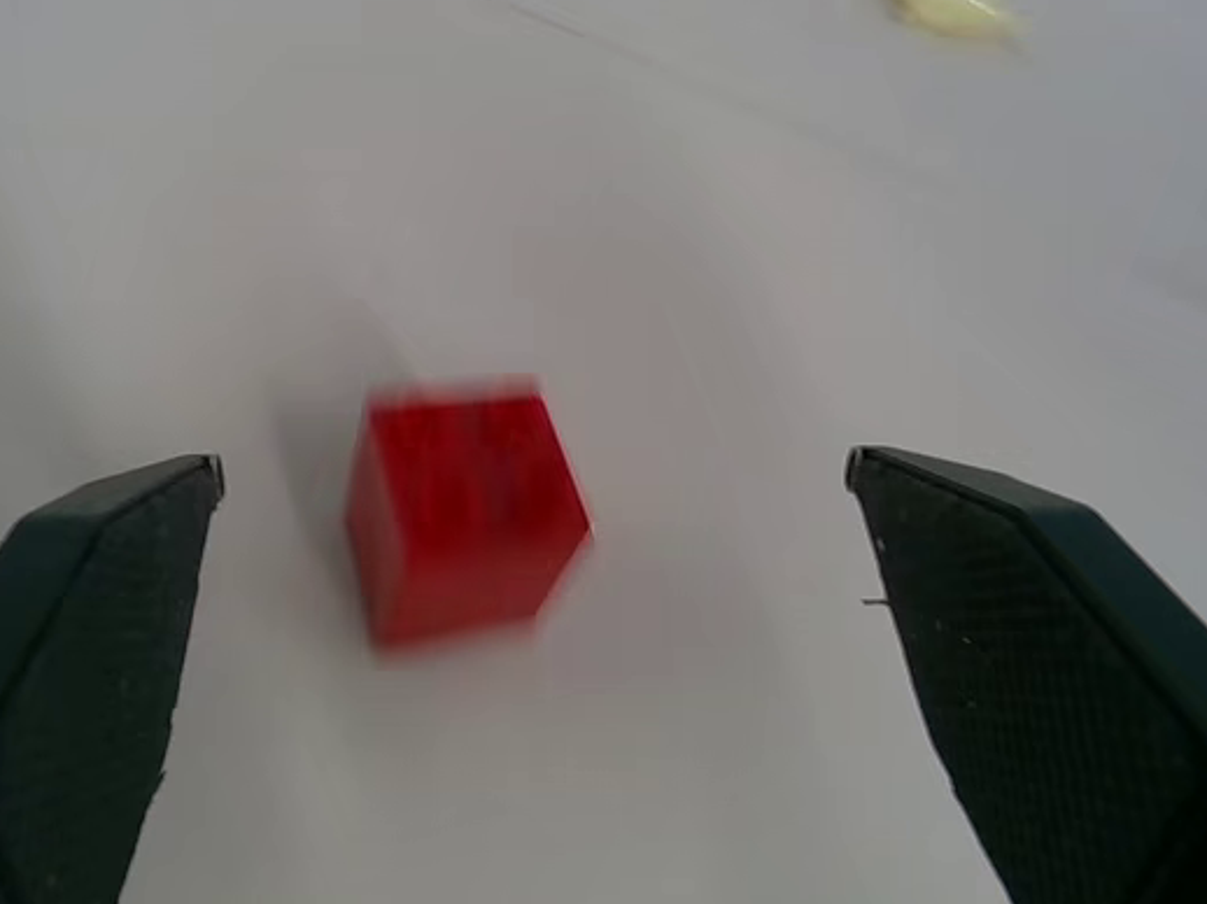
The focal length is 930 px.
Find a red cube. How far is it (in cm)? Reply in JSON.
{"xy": [464, 509], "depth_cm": 13.4}
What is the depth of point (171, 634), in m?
0.087
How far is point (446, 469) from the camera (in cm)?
13.7
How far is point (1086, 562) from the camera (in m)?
0.069
